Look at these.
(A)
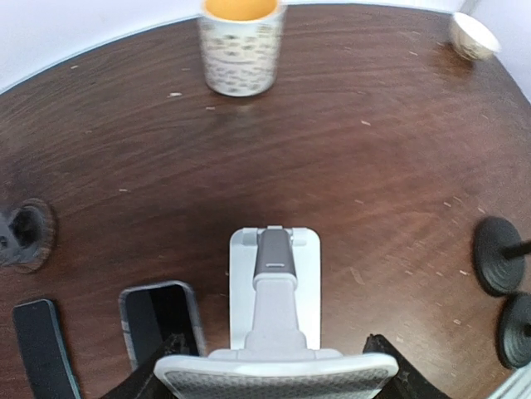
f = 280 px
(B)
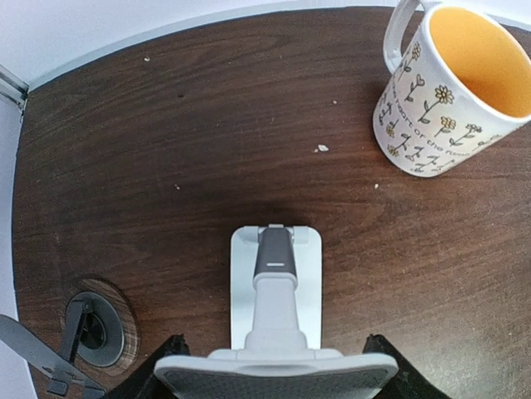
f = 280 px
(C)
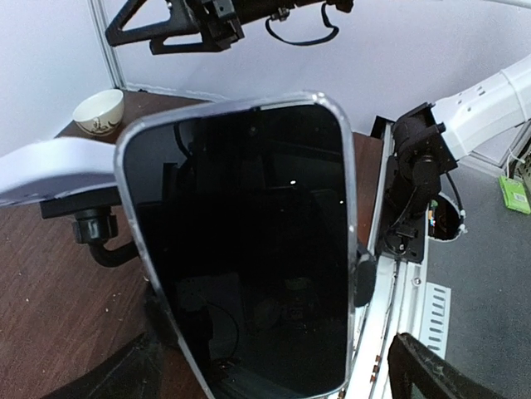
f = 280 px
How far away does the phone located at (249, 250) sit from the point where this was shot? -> 3.6 in
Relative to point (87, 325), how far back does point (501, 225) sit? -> 3.7 in
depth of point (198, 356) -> 4.2 in
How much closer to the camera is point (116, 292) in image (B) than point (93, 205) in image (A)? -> 2.5 in
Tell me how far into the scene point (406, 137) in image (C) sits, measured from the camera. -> 11.5 in
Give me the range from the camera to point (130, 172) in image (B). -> 9.2 in
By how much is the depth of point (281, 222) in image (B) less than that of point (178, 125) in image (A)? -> 3.8 in
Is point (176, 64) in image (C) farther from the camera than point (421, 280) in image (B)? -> yes
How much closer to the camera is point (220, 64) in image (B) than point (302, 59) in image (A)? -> 4.8 in
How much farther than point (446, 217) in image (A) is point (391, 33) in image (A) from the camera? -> 4.6 in
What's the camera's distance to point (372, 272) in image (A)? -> 11.0 in
